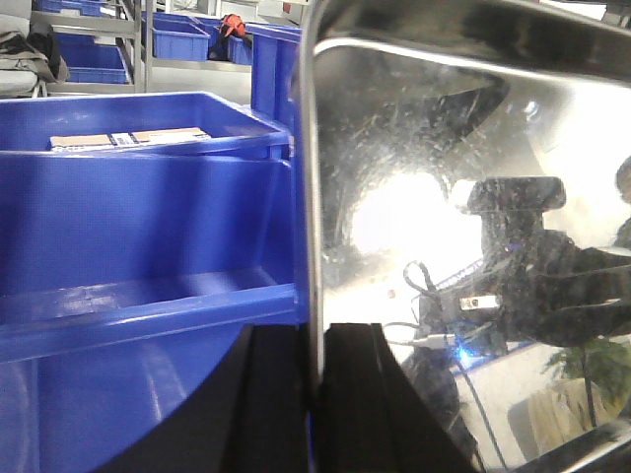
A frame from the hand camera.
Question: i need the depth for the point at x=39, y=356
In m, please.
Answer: Estimated at 0.296 meters.

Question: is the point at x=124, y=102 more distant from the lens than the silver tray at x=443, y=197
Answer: Yes

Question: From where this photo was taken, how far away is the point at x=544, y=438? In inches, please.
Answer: Around 8.7 inches.

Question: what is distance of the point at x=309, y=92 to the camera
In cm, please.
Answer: Close to 13.1 centimeters.

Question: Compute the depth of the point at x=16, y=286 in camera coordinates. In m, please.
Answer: 0.533 meters or so.

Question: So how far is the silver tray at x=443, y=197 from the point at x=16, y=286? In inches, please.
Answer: Roughly 20.1 inches.

